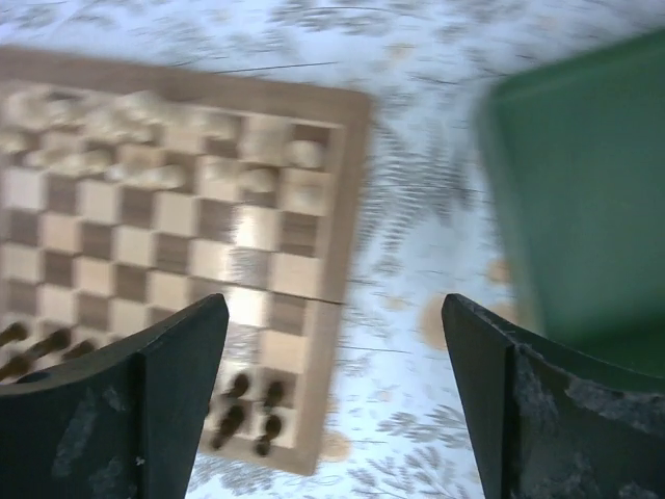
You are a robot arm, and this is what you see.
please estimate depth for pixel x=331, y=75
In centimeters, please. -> 29.0cm
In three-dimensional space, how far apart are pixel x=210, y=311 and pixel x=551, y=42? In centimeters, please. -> 28.0cm
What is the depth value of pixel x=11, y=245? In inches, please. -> 12.4in
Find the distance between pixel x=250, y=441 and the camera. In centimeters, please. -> 31.7cm
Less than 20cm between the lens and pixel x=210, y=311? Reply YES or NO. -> YES
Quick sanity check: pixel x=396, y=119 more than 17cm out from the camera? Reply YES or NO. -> YES
